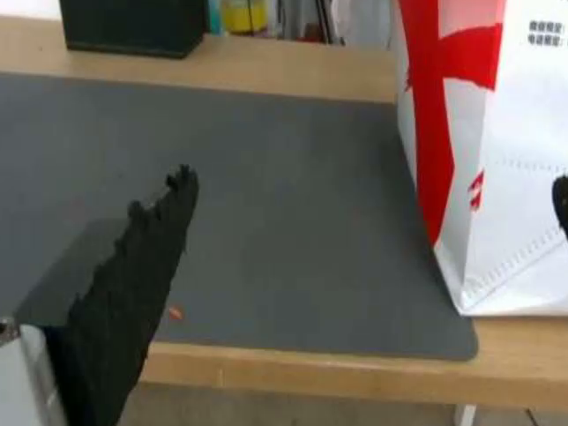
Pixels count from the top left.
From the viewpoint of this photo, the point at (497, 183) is 0.26 meters away.
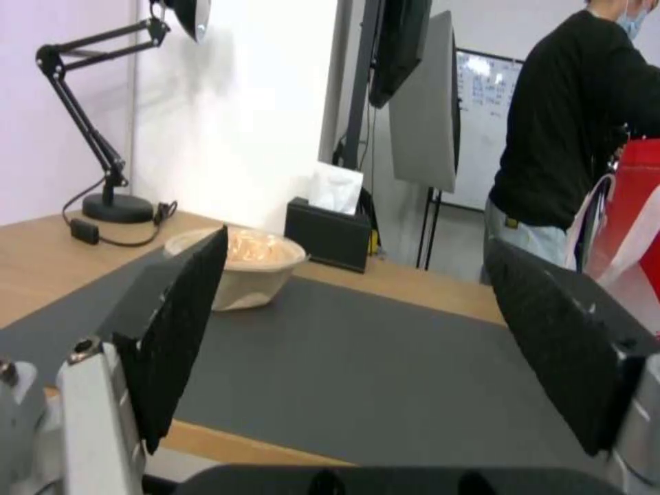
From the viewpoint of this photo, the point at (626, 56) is 1.07 meters away.
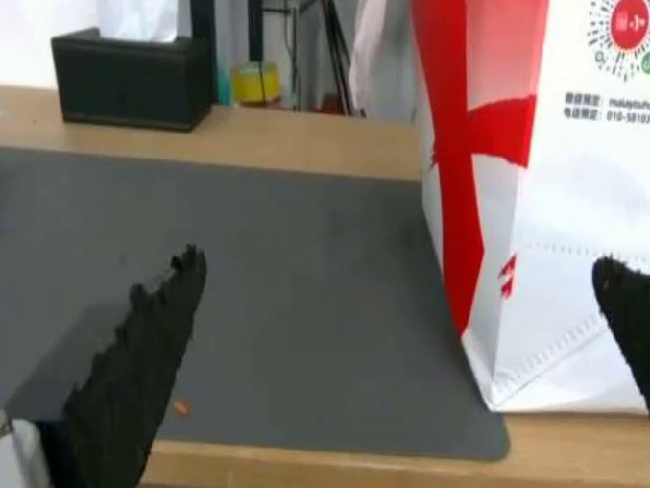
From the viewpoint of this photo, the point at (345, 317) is 0.41 meters away.
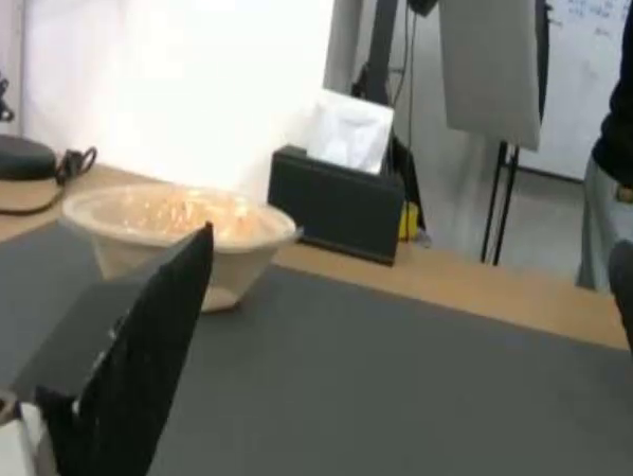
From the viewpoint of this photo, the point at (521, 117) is 1.84 meters away.
